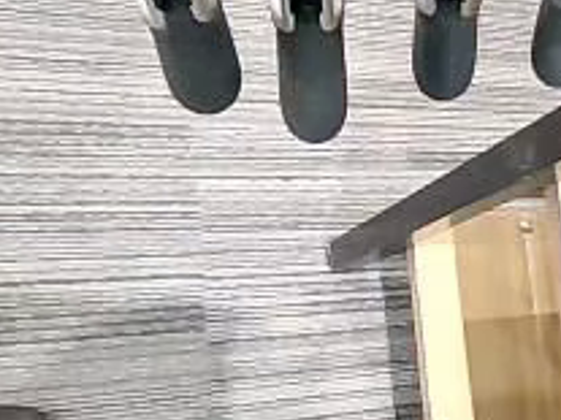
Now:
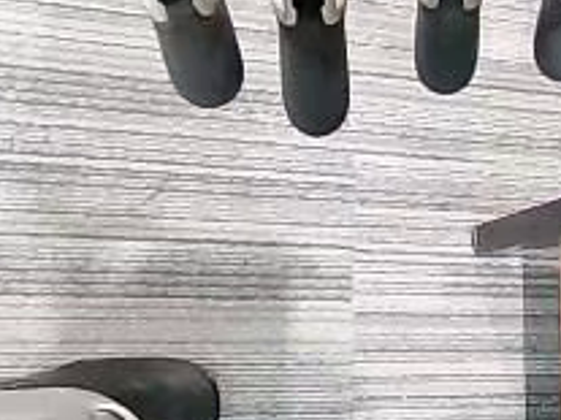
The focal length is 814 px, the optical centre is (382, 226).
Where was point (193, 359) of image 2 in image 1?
[34, 406]
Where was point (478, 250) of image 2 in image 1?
[333, 266]
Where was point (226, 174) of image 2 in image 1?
[59, 211]
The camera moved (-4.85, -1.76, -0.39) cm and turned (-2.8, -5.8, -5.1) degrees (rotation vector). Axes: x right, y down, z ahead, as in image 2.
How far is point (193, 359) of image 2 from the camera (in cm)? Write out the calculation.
In image 1: (34, 406)
Lens distortion: small
With the camera's turn undone = (34, 406) rotated by (2.8, 5.8, 5.1) degrees = (118, 332)
Parallax in x = 118 - 193 = -75 px
Pixels from centre = 118 - 382 = -264 px
Depth = (focal length · move right - pixels from centre · move ahead) / parallax = (814 · (-4.85) - (-264) · (-0.39)) / (-75) = (-3947.9 - 102.96) / (-75) = -4050.86 / (-75) = 54.0 cm
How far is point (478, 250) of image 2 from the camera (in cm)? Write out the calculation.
In image 1: (333, 266)
Lens distortion: small
With the camera's turn undone = (333, 266) rotated by (2.8, 5.8, 5.1) degrees = (414, 225)
Parallax in x = 414 - 478 = -64 px
Pixels from centre = 414 - 382 = 32 px
Depth = (focal length · move right - pixels from centre · move ahead) / parallax = (814 · (-4.85) - 32 · (-0.39)) / (-64) = (-3947.9 - (-12.48)) / (-64) = -3935.42 / (-64) = 61.5 cm
